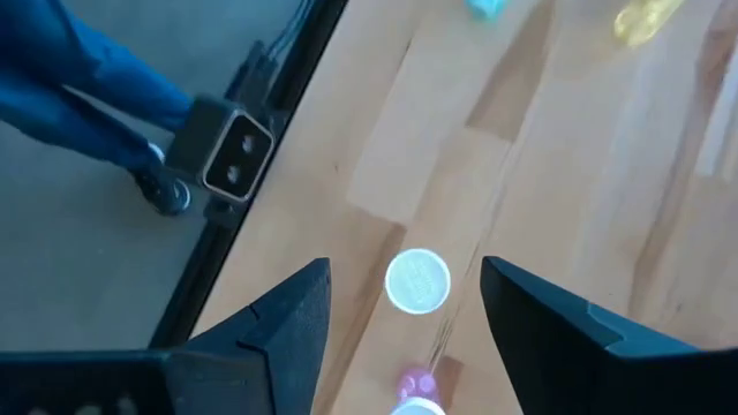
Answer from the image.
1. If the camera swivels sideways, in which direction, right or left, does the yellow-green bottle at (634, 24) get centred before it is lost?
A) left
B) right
B
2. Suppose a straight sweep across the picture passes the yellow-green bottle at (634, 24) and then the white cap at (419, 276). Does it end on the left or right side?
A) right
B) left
B
